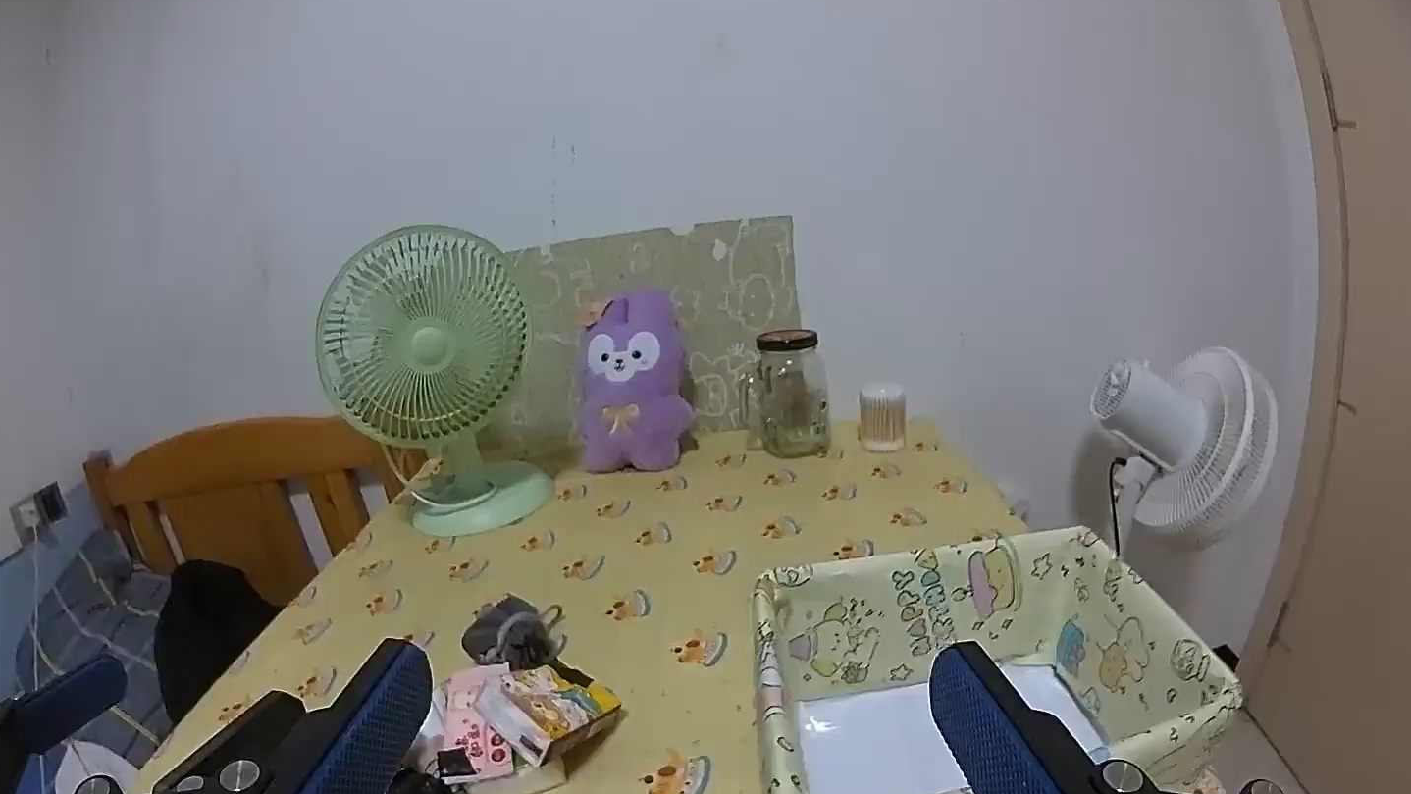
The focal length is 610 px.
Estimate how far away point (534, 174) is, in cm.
70.0
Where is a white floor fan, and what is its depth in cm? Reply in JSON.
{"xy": [1199, 424], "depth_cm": 56.1}
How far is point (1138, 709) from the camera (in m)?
0.211
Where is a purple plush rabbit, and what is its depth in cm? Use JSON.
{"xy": [637, 415], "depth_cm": 69.6}
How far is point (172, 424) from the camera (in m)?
0.856
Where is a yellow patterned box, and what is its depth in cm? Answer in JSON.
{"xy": [1052, 597], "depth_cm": 29.0}
